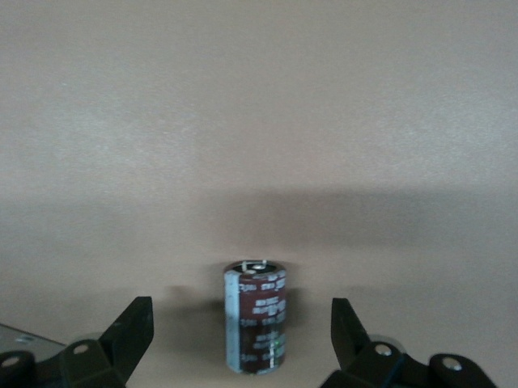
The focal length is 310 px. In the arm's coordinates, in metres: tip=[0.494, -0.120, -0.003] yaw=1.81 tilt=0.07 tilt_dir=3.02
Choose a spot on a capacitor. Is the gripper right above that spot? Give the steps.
Capacitor: at (254, 282)
Where the gripper would land: (241, 315)
Offset right in the picture ≈ 0.007 m
Offset up in the picture ≈ 0.025 m
Picture right, in the arm's axes = (cos(yaw), sin(yaw)) = (cos(1.81), sin(1.81)) = (-0.237, 0.972)
Picture up, in the arm's axes = (-sin(yaw), cos(yaw)) = (-0.972, -0.237)
Move = offset right · picture right + offset up · picture up = 0.007 · (-0.237, 0.972) + 0.025 · (-0.972, -0.237) = (-0.026, 0.001) m
Target = tip + move = (0.494, -0.120) + (-0.026, 0.001) = (0.468, -0.119) m
Distance to move = √((-0.026)² + 0.001²) = 0.026 m
Lined up (within 0.02 m)? 0.026 ≥ 0.02, so no
